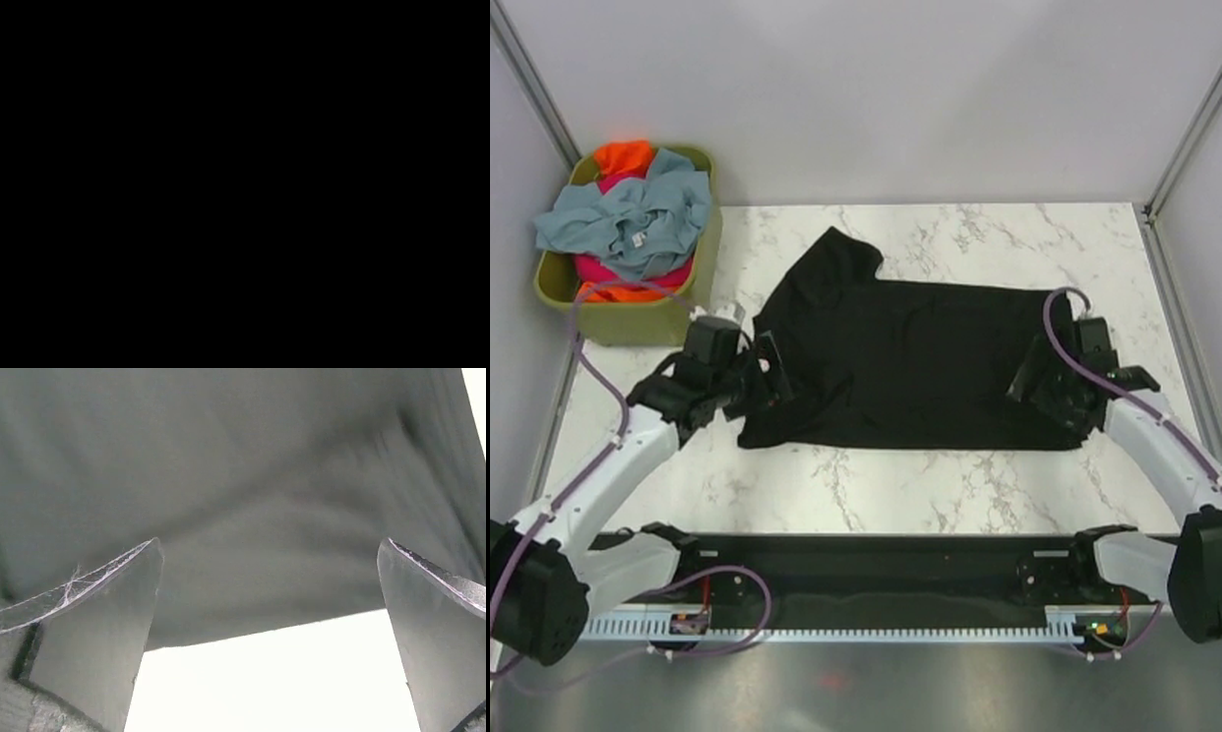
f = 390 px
**Question:** The cloth near (237, 437) is to the right of the end effector, true?
**Answer:** No.

**Question:** How far away from the viewer does the cloth near (237, 437) sit in millimeters? No need to be exact.
**Answer:** 253

